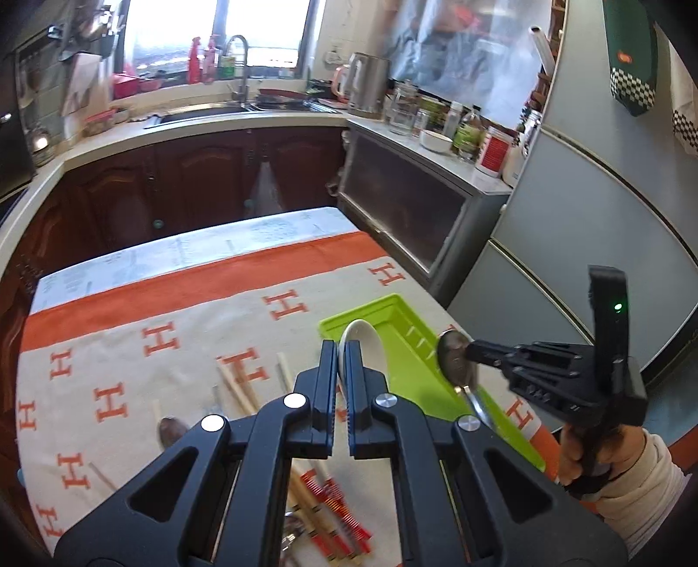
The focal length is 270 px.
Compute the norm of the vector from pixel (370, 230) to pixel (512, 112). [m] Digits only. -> 0.716
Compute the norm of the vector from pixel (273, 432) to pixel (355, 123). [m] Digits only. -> 1.037
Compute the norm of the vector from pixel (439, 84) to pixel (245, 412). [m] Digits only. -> 1.248
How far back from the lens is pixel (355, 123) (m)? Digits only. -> 0.898
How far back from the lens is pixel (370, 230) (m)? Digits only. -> 1.033
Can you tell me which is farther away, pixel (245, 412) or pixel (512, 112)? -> pixel (512, 112)
